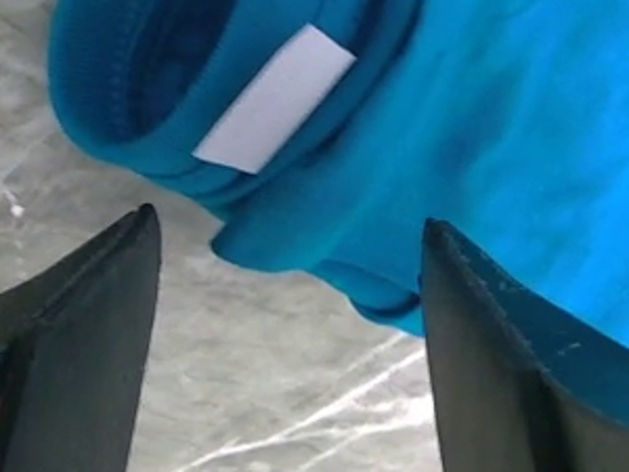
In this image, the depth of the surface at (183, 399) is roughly 215 mm.
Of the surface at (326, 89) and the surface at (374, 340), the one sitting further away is the surface at (374, 340).
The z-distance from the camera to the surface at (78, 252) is 123 mm.
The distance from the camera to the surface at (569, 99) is 170 mm.
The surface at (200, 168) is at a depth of 140 mm.
